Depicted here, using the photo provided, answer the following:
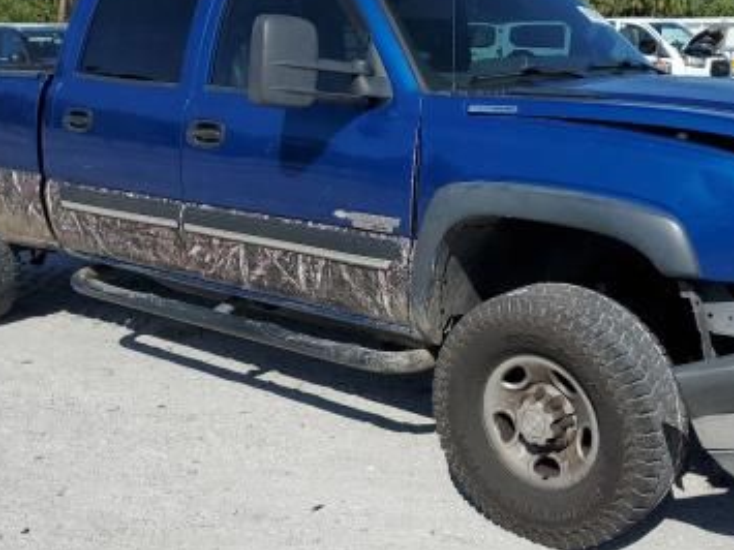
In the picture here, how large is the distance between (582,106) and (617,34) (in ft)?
5.02

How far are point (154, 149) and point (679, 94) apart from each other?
223cm

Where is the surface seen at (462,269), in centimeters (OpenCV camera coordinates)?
(34, -2, 400)

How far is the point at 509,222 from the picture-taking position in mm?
3866

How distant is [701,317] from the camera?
3375mm

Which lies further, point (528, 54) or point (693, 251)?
point (528, 54)

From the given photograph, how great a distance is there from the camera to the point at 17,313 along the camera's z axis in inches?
262

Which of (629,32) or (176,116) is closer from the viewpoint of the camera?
(176,116)

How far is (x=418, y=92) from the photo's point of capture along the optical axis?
3937 millimetres

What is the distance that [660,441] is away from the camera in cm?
332

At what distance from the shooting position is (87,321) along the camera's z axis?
255 inches

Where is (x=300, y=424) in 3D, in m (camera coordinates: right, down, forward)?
(-0.28, 0.63, 4.83)

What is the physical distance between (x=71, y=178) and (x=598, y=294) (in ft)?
9.11

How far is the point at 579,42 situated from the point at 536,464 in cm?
186

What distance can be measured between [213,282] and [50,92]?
1.36 m

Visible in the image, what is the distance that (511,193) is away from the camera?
3593 millimetres

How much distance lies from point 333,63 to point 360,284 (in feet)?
2.69

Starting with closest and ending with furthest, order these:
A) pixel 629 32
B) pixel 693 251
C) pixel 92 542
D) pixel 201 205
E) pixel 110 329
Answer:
pixel 693 251 → pixel 92 542 → pixel 201 205 → pixel 110 329 → pixel 629 32

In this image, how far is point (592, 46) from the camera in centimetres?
466

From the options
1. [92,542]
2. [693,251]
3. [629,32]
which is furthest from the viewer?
[629,32]

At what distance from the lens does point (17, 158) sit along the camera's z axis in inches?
221

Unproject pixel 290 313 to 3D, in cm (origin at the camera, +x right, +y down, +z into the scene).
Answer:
(-32, 16, 477)

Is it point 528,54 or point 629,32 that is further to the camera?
point 629,32
